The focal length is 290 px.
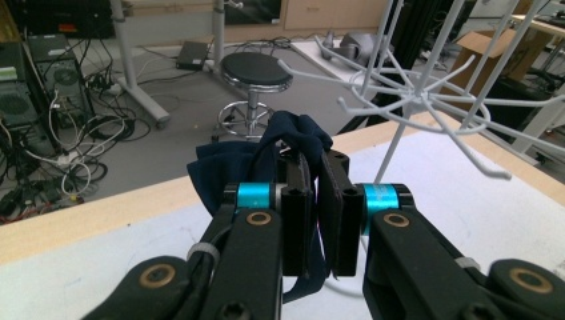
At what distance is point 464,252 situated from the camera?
0.363m

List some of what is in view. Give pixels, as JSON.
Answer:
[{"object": "dark navy cloth", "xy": [293, 143]}]

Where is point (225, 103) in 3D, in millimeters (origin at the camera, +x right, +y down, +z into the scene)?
(-346, -348, 1801)

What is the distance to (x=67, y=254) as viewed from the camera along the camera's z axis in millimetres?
286

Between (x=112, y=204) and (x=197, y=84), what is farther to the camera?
(x=197, y=84)

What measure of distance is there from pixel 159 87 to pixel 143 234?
1.723 m

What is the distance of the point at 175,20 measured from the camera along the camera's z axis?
161.9 centimetres

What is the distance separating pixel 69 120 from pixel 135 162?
0.390m

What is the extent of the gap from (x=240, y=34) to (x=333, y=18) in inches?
43.34

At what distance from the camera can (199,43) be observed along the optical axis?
2349 millimetres

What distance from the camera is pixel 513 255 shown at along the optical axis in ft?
1.214

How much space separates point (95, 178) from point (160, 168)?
0.256 metres

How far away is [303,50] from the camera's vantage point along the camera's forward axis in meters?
2.680

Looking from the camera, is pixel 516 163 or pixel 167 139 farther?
pixel 167 139

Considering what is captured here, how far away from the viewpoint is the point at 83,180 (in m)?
1.160

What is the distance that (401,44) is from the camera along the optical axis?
1382 mm

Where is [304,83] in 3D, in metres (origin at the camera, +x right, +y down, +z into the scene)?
(0.176, -0.577, 2.200)

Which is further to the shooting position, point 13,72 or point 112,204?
point 13,72
